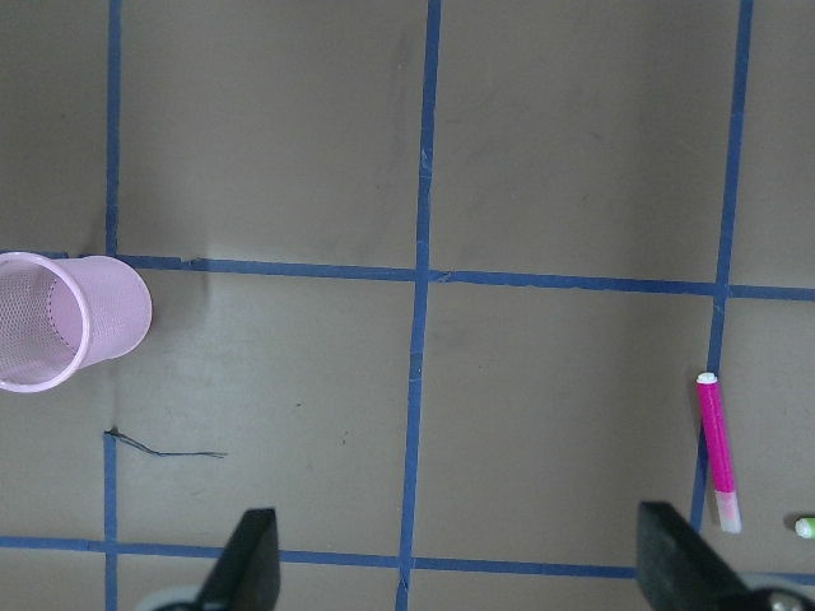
Projected onto the approach axis, the distance from the fingertips to the pen at x=715, y=425 comes to 306 millimetres.
The left/right gap between the gripper fingers and the pen at x=715, y=425 measures 230 millimetres right.
